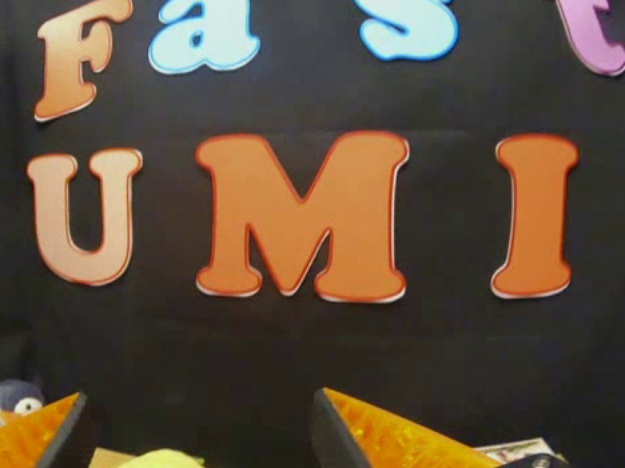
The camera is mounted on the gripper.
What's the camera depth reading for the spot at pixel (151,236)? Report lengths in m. about 0.792 metres
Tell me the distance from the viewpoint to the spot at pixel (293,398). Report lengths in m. about 0.766 metres
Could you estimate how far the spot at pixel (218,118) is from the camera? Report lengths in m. about 0.766 metres
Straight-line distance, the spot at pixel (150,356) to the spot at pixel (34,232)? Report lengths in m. about 0.421 metres
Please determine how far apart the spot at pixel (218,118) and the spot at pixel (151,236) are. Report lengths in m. about 0.289 metres
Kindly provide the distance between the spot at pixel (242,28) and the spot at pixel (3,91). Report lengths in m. about 0.650 metres
